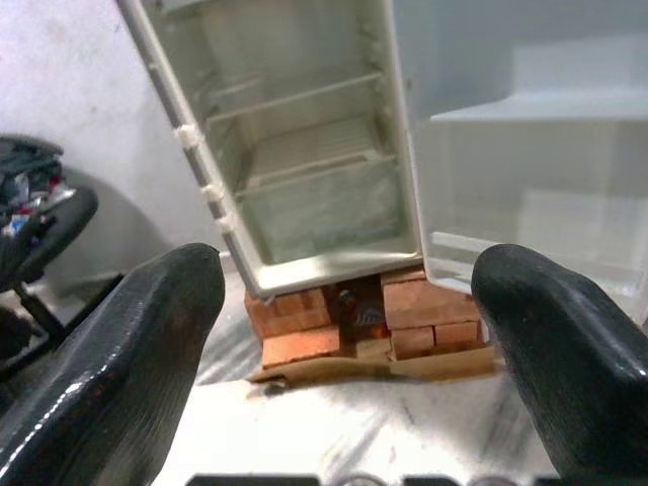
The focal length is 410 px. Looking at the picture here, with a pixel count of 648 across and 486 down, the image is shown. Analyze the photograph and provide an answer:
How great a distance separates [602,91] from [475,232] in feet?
0.953

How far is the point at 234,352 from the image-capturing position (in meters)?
1.207

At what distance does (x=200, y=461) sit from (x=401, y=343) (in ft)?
1.775

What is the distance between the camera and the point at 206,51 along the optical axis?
0.934 metres

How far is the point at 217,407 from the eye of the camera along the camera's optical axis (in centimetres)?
106.3

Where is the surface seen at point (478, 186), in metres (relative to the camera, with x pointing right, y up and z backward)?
(0.254, 0.094, -0.684)

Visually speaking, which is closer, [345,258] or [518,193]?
[518,193]

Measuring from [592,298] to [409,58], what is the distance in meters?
0.608

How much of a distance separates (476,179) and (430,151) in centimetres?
8.9

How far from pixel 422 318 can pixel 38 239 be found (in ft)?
3.171

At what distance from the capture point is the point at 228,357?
119.4cm

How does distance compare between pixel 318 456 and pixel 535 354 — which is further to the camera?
pixel 318 456

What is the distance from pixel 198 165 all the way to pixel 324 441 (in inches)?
25.96

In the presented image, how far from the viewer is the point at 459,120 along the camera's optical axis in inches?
24.62

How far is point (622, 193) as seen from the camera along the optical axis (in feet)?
1.938

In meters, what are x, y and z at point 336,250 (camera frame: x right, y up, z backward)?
(0.027, -0.019, -1.062)

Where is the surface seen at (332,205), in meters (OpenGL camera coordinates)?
(0.016, 0.091, -0.986)

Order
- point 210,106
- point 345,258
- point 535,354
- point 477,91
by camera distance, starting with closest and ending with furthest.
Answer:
point 535,354
point 477,91
point 210,106
point 345,258

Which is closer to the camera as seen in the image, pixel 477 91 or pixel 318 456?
pixel 477 91

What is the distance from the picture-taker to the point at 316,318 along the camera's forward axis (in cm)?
109.8

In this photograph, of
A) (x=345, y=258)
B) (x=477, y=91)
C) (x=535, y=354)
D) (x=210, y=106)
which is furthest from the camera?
(x=345, y=258)

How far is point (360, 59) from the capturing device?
3.364 feet

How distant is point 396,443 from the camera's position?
2.881 ft
